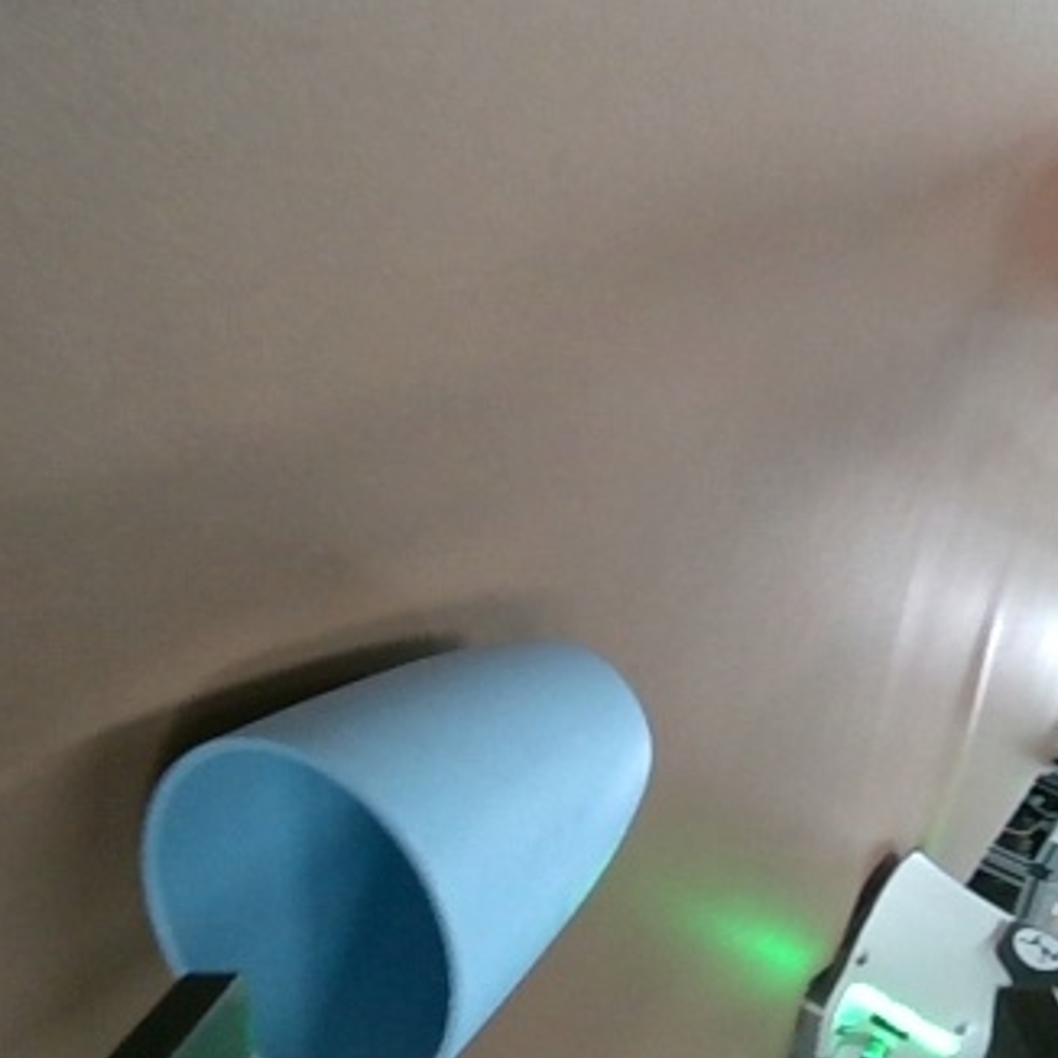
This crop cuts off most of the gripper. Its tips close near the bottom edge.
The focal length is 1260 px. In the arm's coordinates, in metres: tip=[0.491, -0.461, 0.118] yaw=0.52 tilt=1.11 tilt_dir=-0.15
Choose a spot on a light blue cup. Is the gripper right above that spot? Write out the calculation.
Light blue cup: pixel (442, 864)
Where the gripper would land: (33, 715)
Error right in the picture ≈ 0.030 m
Error up in the picture ≈ -0.032 m
Picture right, in the arm's axes = (cos(yaw), sin(yaw)) = (cos(0.52), sin(0.52)) = (0.868, 0.497)
Picture up, in the arm's axes = (-sin(yaw), cos(yaw)) = (-0.497, 0.868)
Move = error right · picture right + error up · picture up = 0.030 · (0.868, 0.497) + (-0.032) · (-0.497, 0.868) = (0.042, -0.013) m
New position = tip + move = (0.491, -0.461) + (0.042, -0.013) = (0.533, -0.474) m
Length of the move = √(0.042² + (-0.013)²) = 0.044 m
Lined up (within 0.02 m)? 0.044 ≥ 0.02, so no
